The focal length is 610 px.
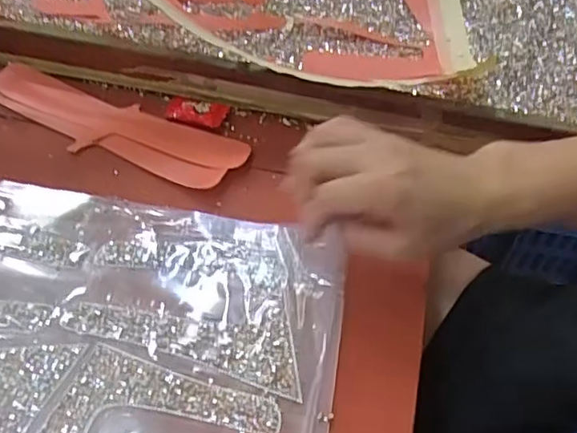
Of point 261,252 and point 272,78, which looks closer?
point 261,252

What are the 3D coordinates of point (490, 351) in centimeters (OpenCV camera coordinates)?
(15.4, 10.3, 46.1)

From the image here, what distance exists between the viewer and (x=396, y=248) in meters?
0.353

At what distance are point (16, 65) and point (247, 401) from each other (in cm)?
36.1

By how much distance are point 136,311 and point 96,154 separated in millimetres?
147

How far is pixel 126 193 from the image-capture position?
18.09 inches

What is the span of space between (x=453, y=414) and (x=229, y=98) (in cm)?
30.5

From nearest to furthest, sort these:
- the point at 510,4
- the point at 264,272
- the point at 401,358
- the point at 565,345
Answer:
the point at 401,358
the point at 264,272
the point at 565,345
the point at 510,4

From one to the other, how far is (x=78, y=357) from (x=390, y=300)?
0.200 m

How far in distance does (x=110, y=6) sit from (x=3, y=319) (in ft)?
1.094

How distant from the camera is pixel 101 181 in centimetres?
46.5

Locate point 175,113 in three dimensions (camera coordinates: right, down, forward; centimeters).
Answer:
(-9.3, -8.4, 49.6)

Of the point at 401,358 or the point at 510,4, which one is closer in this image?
the point at 401,358

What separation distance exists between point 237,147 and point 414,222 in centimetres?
18.9

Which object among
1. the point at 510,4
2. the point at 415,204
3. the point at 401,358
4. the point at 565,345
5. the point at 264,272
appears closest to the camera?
the point at 415,204

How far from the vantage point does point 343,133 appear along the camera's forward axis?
0.362 metres

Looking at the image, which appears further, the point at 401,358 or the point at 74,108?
the point at 74,108

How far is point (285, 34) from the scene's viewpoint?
56.6 centimetres

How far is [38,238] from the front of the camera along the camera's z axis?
1.409ft

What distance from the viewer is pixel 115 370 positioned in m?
0.375

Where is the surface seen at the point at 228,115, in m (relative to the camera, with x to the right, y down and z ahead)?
(-0.049, -0.083, 0.503)

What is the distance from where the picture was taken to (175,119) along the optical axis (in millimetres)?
498

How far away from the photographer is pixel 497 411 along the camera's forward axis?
44.7 centimetres
